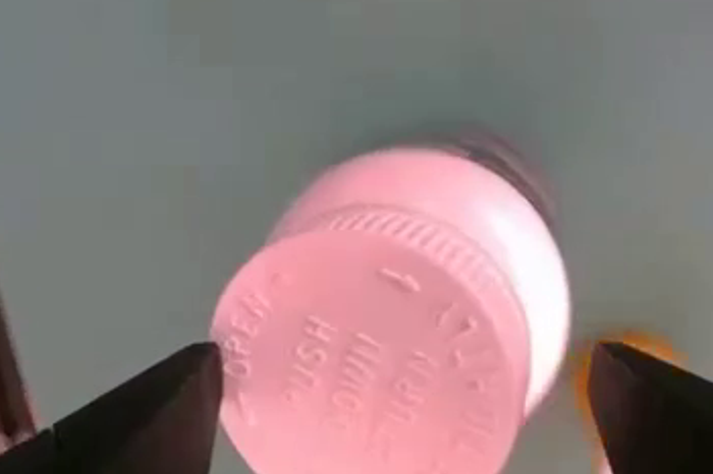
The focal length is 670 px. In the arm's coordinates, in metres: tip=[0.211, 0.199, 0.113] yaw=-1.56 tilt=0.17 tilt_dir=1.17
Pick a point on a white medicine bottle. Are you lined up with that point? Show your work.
White medicine bottle: pixel (394, 383)
Spot straight below the gripper: (423, 383)
Gap right in the image: about -0.003 m
Gap up in the image: about 0.005 m
Image right, in the arm's axes = (cos(yaw), sin(yaw)) = (cos(-1.56), sin(-1.56)) = (0.011, -1.000)
Image up, in the arm's axes = (-sin(yaw), cos(yaw)) = (1.000, 0.011)
Move = gap right * image right + gap up * image up = -0.003 * (0.011, -1.000) + 0.005 * (1.000, 0.011) = (0.005, 0.003) m
New position = tip + move = (0.211, 0.199) + (0.005, 0.003) = (0.216, 0.202) m
Length of the move = sqrt(0.005^2 + 0.003^2) = 0.006 m
Lined up (within 0.02 m)? 0.006 < 0.02, so yes
